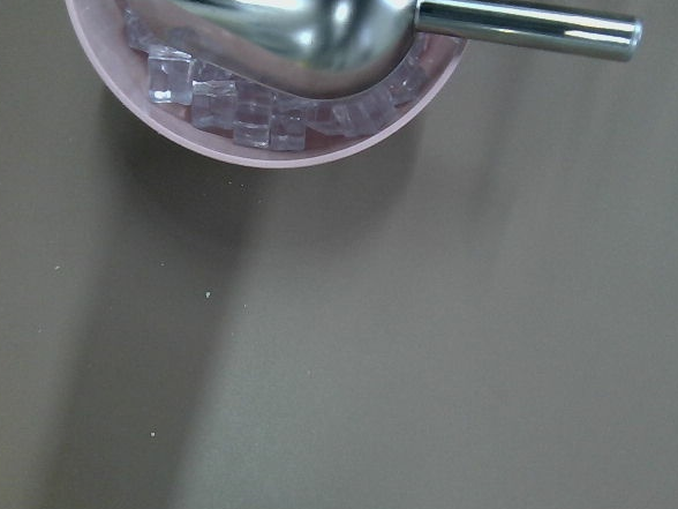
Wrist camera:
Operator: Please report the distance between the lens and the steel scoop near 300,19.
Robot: Depth: 0.235 m.
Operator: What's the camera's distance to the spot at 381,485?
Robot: I'd say 0.354 m.
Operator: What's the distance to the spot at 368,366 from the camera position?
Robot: The depth is 0.351 m.
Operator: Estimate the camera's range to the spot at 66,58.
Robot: It's 0.335 m away.
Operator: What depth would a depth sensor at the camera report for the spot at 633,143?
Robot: Roughly 0.348 m from the viewpoint.
